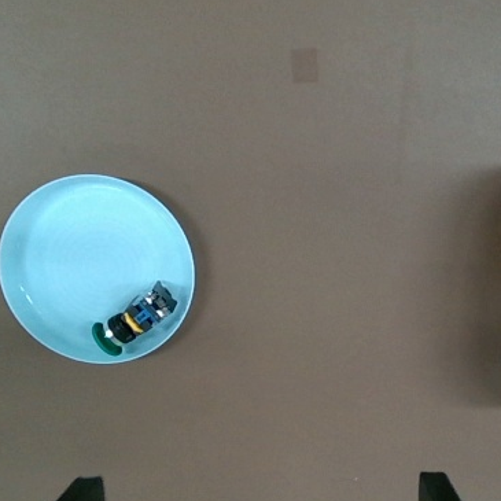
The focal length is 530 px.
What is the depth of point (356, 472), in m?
0.594
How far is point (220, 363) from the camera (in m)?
0.555
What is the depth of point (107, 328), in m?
0.515
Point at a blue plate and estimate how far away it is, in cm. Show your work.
Position in the image: (89, 243)
Endpoints: (26, 199), (166, 339)
Span in the image = sqrt((166 - 26)^2 + (339 - 199)^2) = 198 px
Real span: about 18.5 cm
Distance from the camera = focal length * real span / span in the image = 530 * 18.5 / 198 = 49.5 cm
